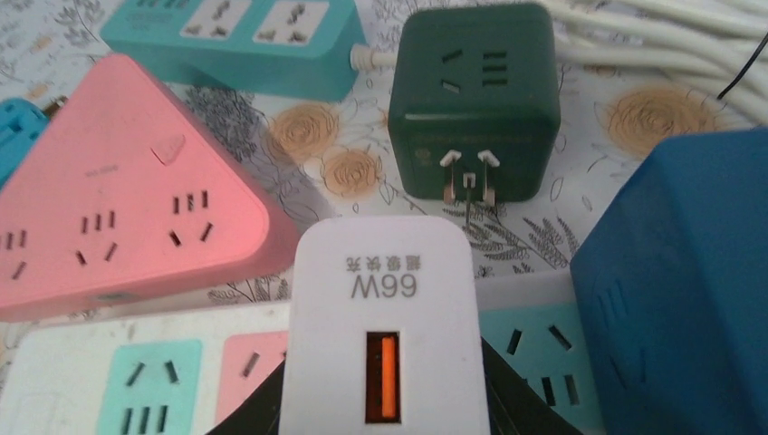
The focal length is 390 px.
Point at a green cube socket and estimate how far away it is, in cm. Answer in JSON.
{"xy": [475, 95], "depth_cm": 12.5}
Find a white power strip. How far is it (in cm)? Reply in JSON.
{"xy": [71, 396], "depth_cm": 13.2}
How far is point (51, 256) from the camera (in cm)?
15.8
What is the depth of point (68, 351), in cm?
14.0
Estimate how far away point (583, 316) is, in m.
0.111
